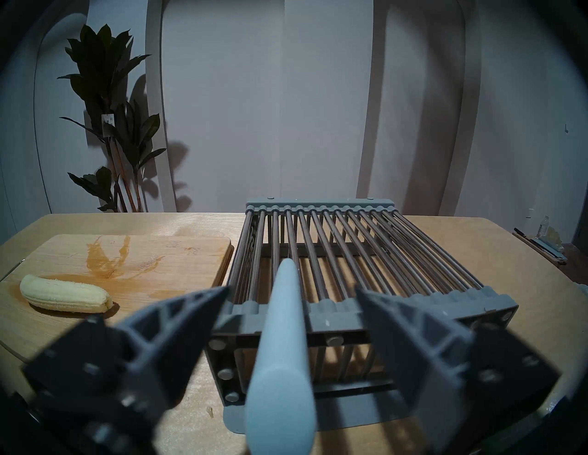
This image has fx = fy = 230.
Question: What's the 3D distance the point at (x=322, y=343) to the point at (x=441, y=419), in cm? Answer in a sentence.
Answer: The distance is about 7.6cm.

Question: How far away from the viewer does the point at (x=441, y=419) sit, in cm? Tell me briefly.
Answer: Depth: 5.5cm.

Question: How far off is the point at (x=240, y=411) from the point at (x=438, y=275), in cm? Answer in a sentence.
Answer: They're about 18.8cm apart.

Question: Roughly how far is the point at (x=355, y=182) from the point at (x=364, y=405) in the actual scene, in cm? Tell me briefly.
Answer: Straight line: 139.6cm.

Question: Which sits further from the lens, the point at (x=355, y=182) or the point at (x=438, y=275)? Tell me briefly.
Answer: Looks like the point at (x=355, y=182).

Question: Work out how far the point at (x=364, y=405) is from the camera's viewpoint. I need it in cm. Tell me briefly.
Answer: Maybe 15.4cm.

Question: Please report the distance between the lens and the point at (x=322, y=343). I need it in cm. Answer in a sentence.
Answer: Its depth is about 12.5cm.

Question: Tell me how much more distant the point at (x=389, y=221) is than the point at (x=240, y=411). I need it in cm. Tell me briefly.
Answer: Just about 12.7cm.

